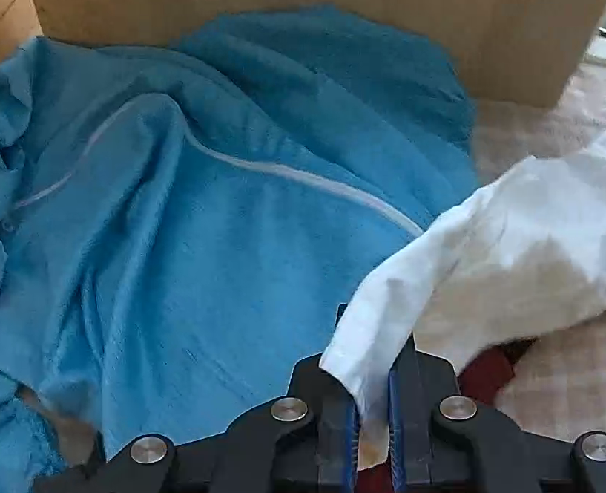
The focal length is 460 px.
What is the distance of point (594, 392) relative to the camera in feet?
0.949

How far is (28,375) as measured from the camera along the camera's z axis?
0.209 m

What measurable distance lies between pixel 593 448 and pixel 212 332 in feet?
0.556

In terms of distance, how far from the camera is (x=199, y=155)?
27.7cm

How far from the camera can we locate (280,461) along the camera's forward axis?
0.245 ft

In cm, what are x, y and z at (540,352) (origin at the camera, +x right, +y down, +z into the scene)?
(17.0, 8.2, 29.8)

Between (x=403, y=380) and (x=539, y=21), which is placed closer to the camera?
(x=403, y=380)

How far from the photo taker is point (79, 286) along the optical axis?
23.4cm

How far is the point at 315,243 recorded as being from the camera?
22.1cm

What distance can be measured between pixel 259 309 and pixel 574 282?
0.626 feet

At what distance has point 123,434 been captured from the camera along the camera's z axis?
0.192 m

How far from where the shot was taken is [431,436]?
7.7 centimetres

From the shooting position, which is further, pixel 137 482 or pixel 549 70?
pixel 549 70

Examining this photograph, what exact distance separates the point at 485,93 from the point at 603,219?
0.180m

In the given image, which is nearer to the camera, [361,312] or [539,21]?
[361,312]

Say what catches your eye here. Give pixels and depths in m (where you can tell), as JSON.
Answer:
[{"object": "blue jacket", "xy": [175, 215], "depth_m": 0.249}, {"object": "white shirt", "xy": [531, 245]}, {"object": "checked cover", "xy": [580, 378], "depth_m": 0.294}]

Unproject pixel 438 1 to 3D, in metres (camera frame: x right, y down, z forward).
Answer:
(0.106, -0.198, 0.321)

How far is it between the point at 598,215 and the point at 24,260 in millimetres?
384
